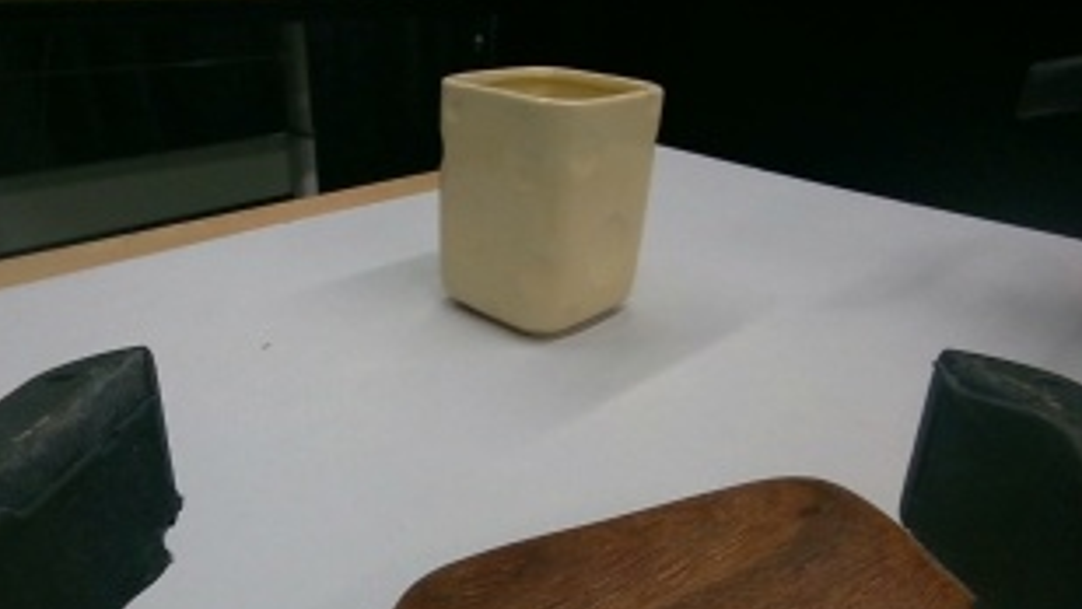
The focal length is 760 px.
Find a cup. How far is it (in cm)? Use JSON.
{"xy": [548, 127], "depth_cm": 31.6}
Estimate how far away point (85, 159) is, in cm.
167.5
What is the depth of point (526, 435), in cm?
30.1
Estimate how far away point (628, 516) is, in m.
0.196
